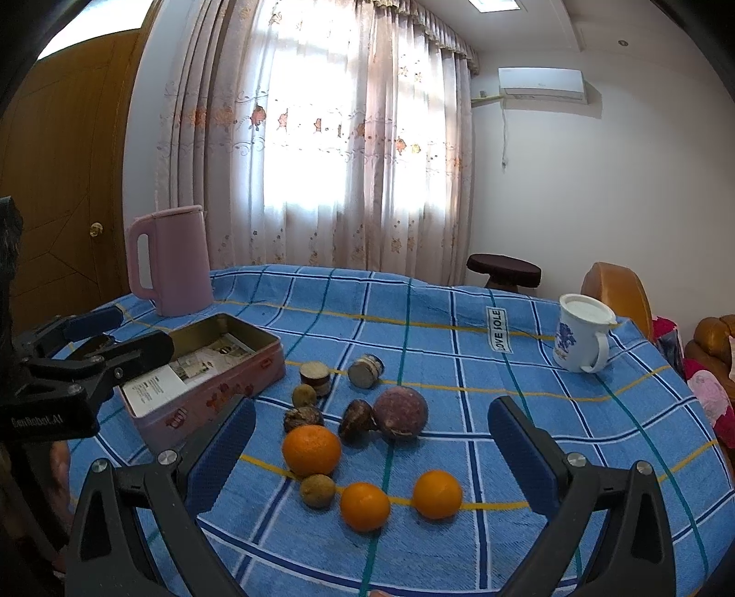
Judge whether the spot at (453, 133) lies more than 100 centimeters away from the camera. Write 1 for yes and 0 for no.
1
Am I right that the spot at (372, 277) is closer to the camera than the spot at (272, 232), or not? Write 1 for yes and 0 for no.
1
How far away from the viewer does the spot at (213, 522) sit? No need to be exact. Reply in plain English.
14 centimeters or so.
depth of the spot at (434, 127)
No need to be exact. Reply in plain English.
I'd estimate 178 centimeters.
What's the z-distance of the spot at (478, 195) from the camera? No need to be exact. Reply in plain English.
234 centimeters.
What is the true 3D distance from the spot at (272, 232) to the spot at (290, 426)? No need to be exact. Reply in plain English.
They're about 117 centimeters apart.
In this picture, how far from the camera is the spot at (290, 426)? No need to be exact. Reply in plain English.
I'd say 23 centimeters.
